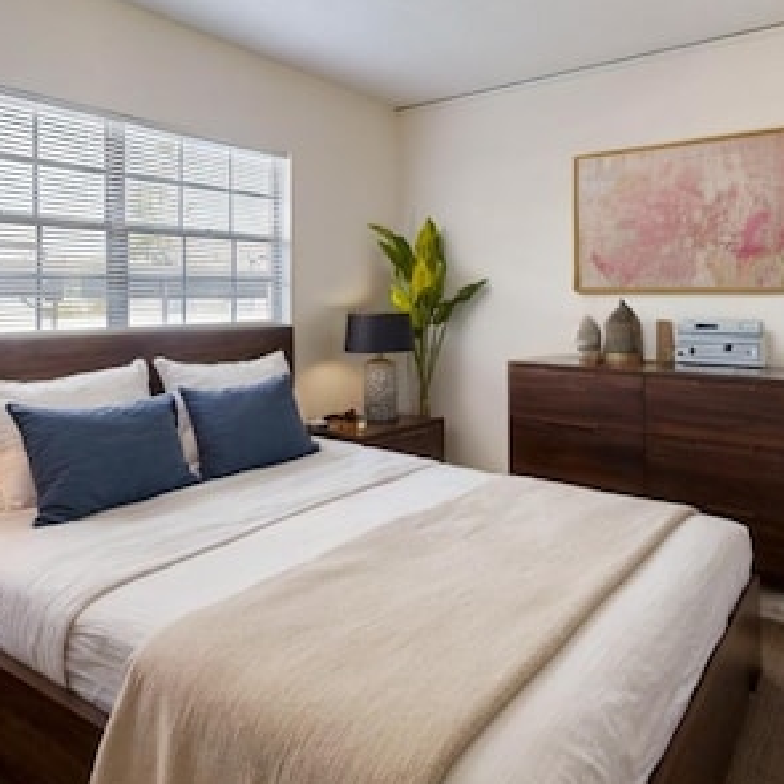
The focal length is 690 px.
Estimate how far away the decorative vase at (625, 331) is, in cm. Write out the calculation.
Opposite edges: (621, 298), (624, 364)
True size ≈ 35.2 cm
Size in pixels = √((624 − 621)² + (364 − 298)²) = 66 px
Distance from the camera = focal length × true size ÷ size in pixels = 690 × 35.2 ÷ 66 = 368.0 cm
